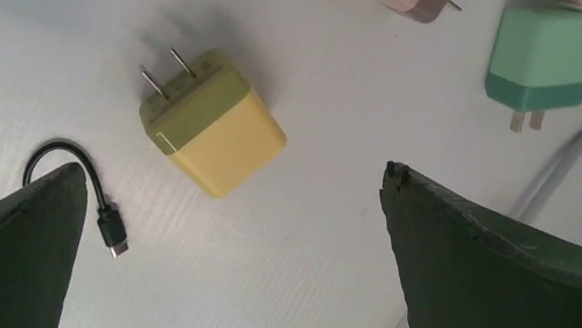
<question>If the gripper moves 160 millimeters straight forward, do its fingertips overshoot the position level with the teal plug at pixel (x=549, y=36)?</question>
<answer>yes</answer>
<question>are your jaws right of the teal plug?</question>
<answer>no</answer>
